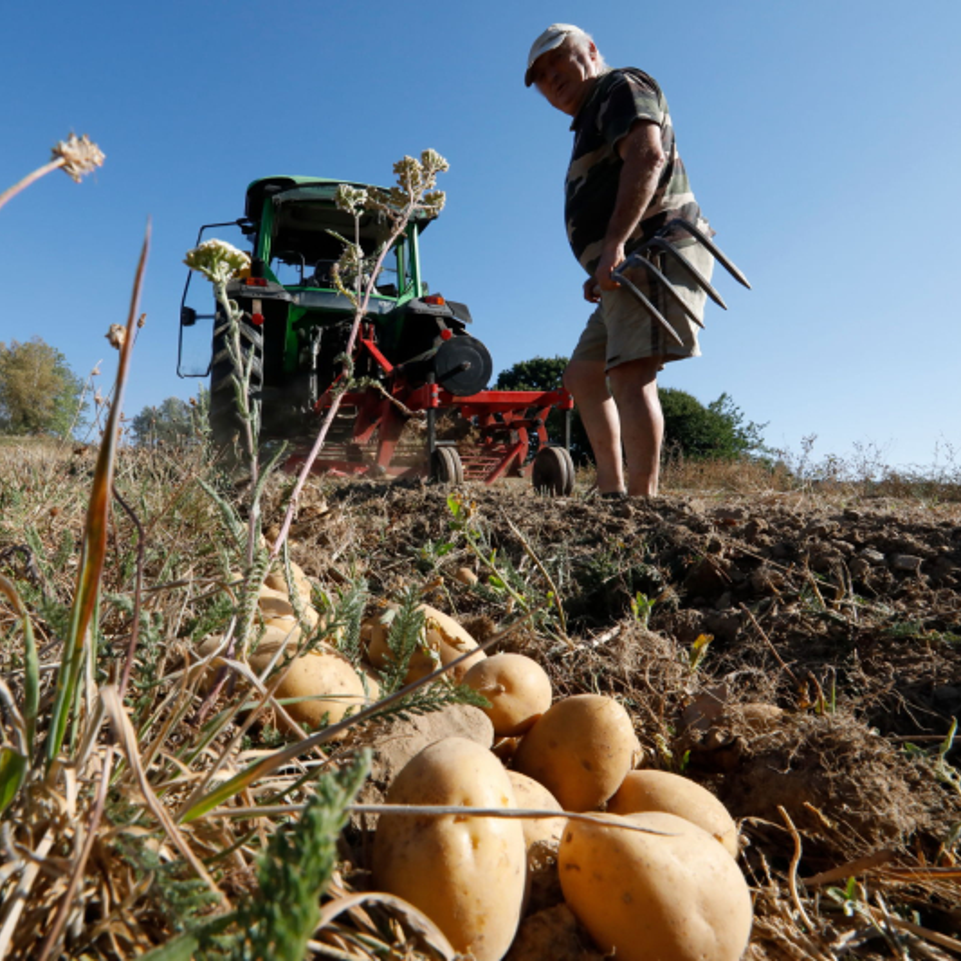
range to the potato seen at column 677, row 805: 38 cm
the yellow potato seen at column 455, row 848 depth: 31 cm
proximity winner the spot at pixel column 722, row 727 vs the spot at pixel column 572, row 740: the spot at pixel column 572, row 740
lens-to-spot at pixel column 577, row 732 distance: 40 cm
the spot at pixel column 734, row 779 z-depth: 45 cm
the yellow potato seen at column 455, row 848 → the potato seen at column 677, row 805 length: 13 cm
spatial distance the spot at pixel column 734, row 779 to the spot at pixel column 722, row 727: 3 cm
